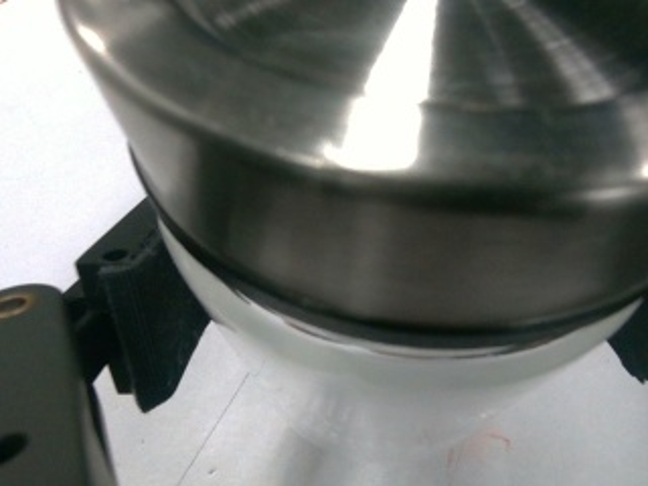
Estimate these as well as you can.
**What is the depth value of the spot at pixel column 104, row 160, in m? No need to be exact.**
The depth of the spot at pixel column 104, row 160 is 0.25 metres.

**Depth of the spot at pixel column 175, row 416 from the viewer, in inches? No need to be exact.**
In camera coordinates, the spot at pixel column 175, row 416 has a depth of 7 inches.

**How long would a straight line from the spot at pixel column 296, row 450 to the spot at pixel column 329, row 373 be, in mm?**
In the real scene, the spot at pixel column 296, row 450 and the spot at pixel column 329, row 373 are separated by 118 millimetres, point to point.

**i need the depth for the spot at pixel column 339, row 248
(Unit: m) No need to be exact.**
The range from the camera to the spot at pixel column 339, row 248 is 0.05 metres.

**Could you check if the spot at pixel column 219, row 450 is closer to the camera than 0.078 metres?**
No.

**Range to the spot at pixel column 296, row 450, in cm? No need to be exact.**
The spot at pixel column 296, row 450 appears at a camera distance of 17 centimetres.

